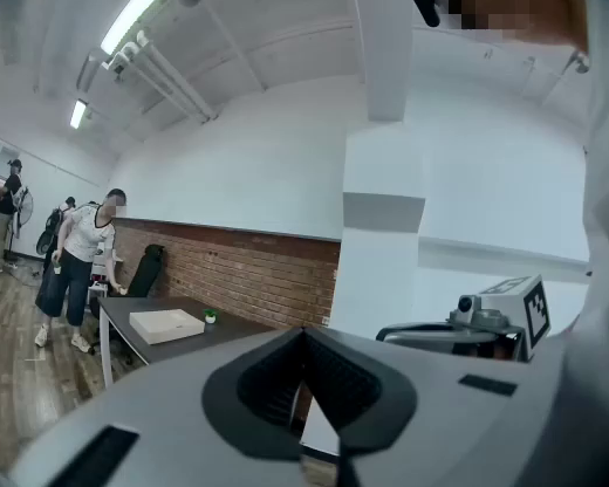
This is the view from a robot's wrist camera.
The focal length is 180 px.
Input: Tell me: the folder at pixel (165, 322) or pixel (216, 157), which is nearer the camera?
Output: The folder at pixel (165, 322)
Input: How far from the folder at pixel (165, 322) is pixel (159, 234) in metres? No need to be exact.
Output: About 1.63 m
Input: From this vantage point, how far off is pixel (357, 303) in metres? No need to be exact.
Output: About 0.87 m
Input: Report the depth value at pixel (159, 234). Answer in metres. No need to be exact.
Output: About 1.80 m
